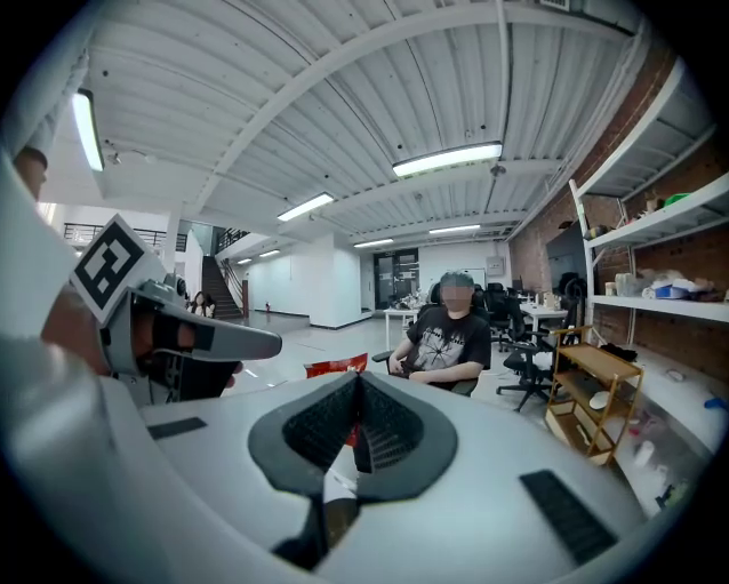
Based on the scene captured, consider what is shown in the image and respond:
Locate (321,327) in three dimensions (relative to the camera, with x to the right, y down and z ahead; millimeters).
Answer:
(-1283, 1066, 5002)

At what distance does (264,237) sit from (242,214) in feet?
4.00

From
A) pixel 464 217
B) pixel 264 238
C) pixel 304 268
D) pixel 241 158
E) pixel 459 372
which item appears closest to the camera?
pixel 459 372

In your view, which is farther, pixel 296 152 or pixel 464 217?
pixel 464 217

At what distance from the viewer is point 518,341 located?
2.05 m

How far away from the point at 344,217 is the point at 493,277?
14.196ft

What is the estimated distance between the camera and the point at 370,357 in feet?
9.17

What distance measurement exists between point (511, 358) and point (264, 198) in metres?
4.25

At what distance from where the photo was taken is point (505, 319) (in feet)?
9.01

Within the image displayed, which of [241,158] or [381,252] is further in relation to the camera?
[381,252]

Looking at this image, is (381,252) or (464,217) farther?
(381,252)

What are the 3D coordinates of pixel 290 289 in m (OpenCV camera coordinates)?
(-2.422, -0.071, 5.371)

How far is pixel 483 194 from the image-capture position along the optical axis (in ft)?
8.68

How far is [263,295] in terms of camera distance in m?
5.90

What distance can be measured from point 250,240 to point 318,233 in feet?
6.92

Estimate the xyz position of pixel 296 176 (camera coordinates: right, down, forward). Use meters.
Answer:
(-1.040, -1.768, 2.222)

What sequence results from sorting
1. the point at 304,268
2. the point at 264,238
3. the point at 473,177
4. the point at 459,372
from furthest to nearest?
the point at 304,268
the point at 264,238
the point at 473,177
the point at 459,372

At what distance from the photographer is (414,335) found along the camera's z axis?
3.817 feet

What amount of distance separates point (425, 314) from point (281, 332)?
13.859 ft

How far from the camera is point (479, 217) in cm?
351.1

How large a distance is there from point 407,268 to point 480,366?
4.25 meters

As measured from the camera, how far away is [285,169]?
2025 mm

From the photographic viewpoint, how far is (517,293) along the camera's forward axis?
6.900 ft
